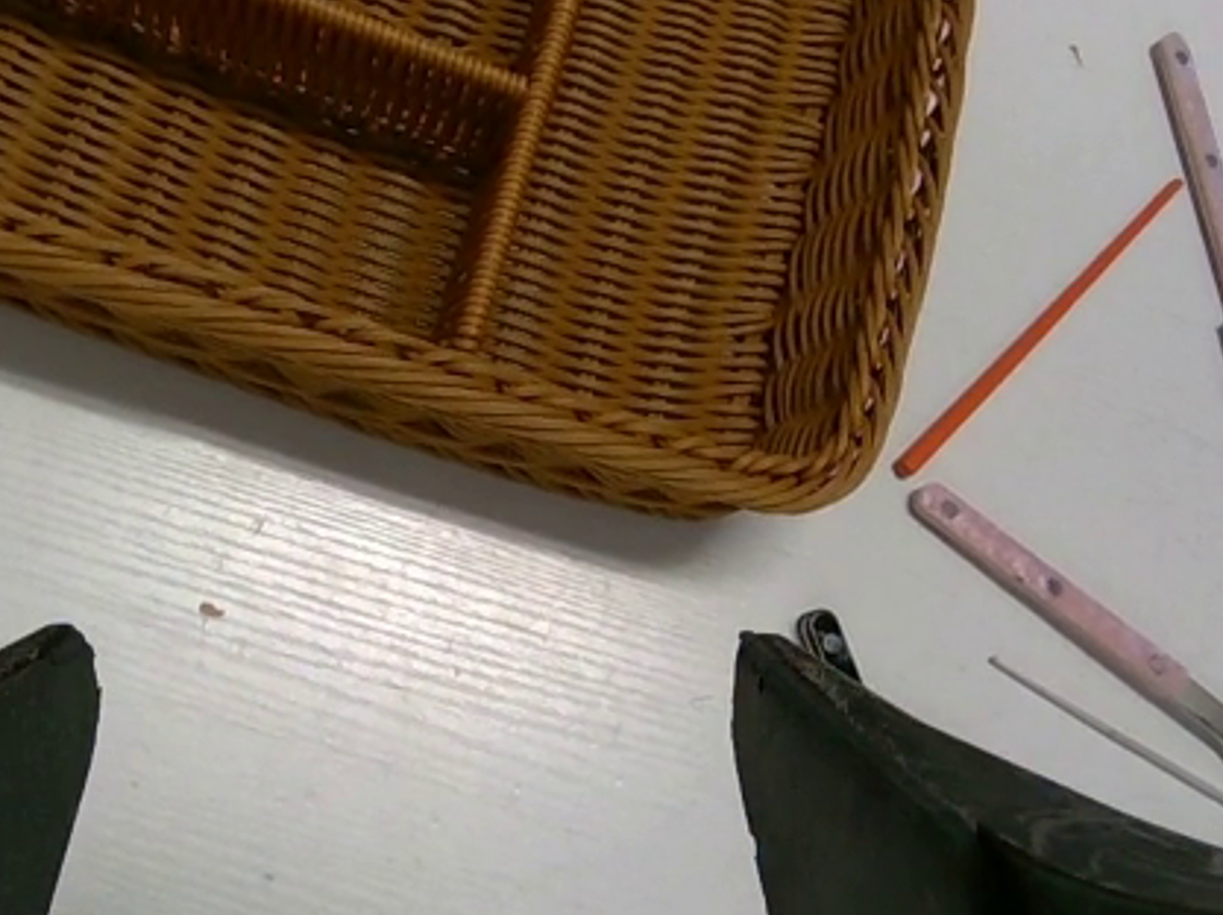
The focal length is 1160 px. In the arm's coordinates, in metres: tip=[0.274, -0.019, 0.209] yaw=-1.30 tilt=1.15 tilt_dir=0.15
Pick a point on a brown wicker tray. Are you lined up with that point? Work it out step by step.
Brown wicker tray: pixel (514, 142)
Where the gripper would land, going straight down: (267, 748)
Error right in the image ~ 0.058 m
Error up in the image ~ 0.170 m
Image right, in the arm's axes = (cos(yaw), sin(yaw)) = (cos(-1.30), sin(-1.30)) = (0.267, -0.964)
Image up, in the arm's axes = (-sin(yaw), cos(yaw)) = (0.964, 0.267)
Move = error right * image right + error up * image up = 0.058 * (0.267, -0.964) + 0.170 * (0.964, 0.267) = (0.179, -0.011) m
Goal = tip + move = (0.274, -0.019) + (0.179, -0.011) = (0.453, -0.030) m
Length of the move = sqrt(0.179**2 + (-0.011)**2) = 0.179 m
Lined up (within 0.02 m)? 0.179 >= 0.02, so no
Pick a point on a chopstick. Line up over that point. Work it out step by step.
Chopstick: pixel (1069, 297)
Where the gripper would land, going straight down: (267, 748)
Error right in the image ~ 0.293 m
Error up in the image ~ 0.172 m
Image right, in the arm's axes = (cos(yaw), sin(yaw)) = (cos(-1.30), sin(-1.30)) = (0.267, -0.964)
Image up, in the arm's axes = (-sin(yaw), cos(yaw)) = (0.964, 0.267)
Move = error right * image right + error up * image up = 0.293 * (0.267, -0.964) + 0.172 * (0.964, 0.267) = (0.244, -0.237) m
Goal = tip + move = (0.274, -0.019) + (0.244, -0.237) = (0.518, -0.256) m
Length of the move = sqrt(0.244**2 + (-0.237)**2) = 0.340 m
Lined up before the move (within 0.02 m)? 0.340 >= 0.02, so no
